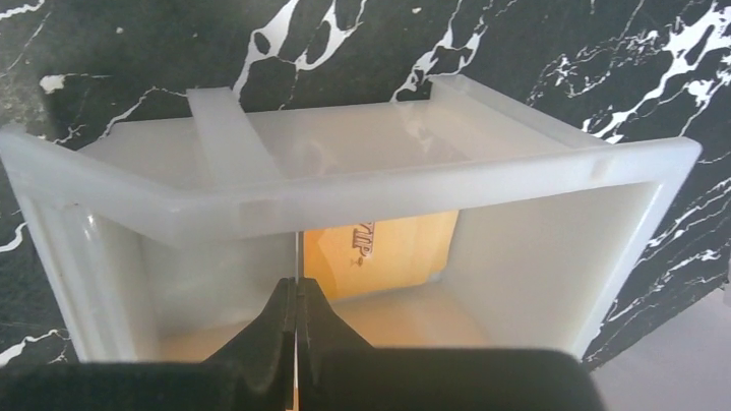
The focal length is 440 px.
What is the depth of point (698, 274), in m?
0.334
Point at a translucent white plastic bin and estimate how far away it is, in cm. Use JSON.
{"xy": [169, 210], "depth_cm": 8.3}
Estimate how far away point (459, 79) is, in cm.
17.2
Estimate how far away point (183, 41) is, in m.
0.138
